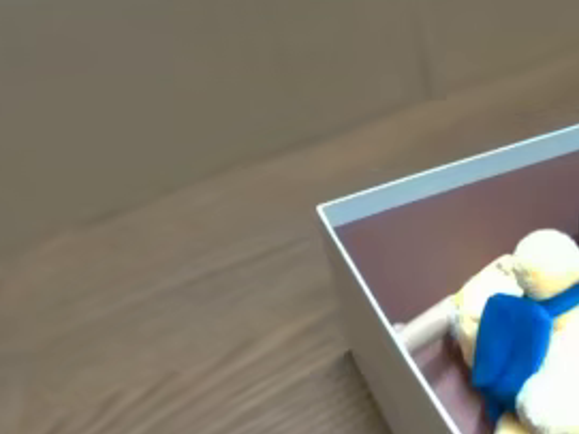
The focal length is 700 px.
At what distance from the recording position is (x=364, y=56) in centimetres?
64.7

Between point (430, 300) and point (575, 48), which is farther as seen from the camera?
point (575, 48)

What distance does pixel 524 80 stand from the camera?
675 mm

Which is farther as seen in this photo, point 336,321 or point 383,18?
point 383,18

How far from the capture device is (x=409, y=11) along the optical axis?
0.646 m

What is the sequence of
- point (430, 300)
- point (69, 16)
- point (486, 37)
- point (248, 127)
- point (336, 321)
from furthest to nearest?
point (486, 37) > point (248, 127) > point (69, 16) > point (336, 321) > point (430, 300)

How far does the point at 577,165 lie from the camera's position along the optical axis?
36.4 cm

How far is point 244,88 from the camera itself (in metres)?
0.618

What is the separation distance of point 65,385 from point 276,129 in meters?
0.315

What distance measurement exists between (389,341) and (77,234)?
1.325ft

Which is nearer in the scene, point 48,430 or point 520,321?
point 520,321

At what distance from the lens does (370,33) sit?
641 mm

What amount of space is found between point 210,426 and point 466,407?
130 millimetres

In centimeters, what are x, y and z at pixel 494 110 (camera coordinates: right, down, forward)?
(18.7, -9.7, 62.4)

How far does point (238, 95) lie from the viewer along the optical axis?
2.029 feet

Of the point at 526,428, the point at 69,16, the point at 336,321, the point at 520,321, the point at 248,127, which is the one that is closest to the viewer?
the point at 526,428

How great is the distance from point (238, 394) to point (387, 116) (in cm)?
37.4

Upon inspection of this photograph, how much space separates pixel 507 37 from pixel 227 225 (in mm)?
360

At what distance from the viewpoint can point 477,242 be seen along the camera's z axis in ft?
1.213

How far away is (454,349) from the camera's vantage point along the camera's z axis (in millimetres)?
349

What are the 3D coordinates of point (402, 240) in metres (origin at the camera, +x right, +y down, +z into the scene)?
(0.059, 0.012, 0.358)

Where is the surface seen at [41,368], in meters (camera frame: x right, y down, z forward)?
(-0.154, 0.095, 0.438)

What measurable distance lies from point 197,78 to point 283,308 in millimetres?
254
